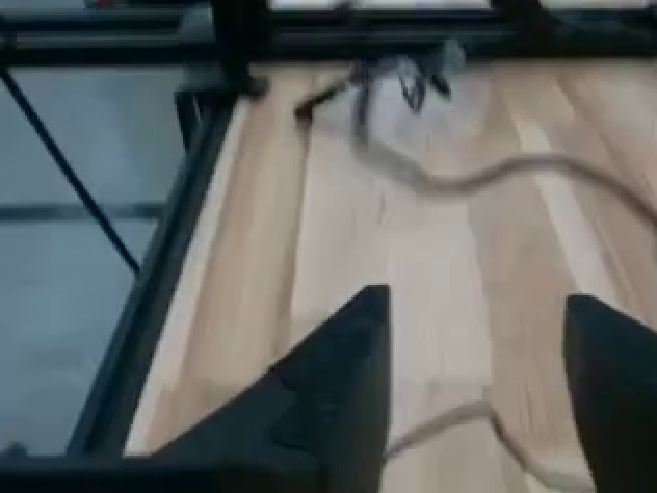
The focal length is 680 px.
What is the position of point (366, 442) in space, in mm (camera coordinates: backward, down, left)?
(-80, 23, -5)

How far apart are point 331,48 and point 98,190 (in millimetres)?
1354

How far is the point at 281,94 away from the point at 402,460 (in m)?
0.299

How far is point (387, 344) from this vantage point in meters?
0.091

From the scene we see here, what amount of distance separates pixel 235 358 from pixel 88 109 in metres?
1.974

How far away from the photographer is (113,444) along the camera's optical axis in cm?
25.7

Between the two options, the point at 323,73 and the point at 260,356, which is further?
the point at 323,73

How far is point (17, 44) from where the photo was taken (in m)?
0.521

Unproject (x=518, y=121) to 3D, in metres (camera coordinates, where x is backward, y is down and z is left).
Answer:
(-0.426, -0.082, -0.125)

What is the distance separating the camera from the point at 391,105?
17.70 inches

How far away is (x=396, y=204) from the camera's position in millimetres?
360

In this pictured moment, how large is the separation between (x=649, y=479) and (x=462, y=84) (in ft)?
1.402

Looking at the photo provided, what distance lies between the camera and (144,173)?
178.7 centimetres

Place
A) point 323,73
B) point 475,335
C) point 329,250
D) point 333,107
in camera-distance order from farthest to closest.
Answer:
1. point 323,73
2. point 333,107
3. point 329,250
4. point 475,335

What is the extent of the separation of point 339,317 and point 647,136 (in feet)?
1.238

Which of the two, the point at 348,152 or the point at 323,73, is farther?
the point at 323,73

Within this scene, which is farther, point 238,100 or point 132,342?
point 238,100

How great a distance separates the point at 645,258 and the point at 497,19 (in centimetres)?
27.9

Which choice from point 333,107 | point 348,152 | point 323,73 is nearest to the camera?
point 348,152

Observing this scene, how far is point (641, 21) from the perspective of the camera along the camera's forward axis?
510mm

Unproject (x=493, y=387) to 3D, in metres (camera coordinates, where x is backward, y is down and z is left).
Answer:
(-0.261, 0.055, -0.065)

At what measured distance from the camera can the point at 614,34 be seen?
484 millimetres

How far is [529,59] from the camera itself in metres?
0.496
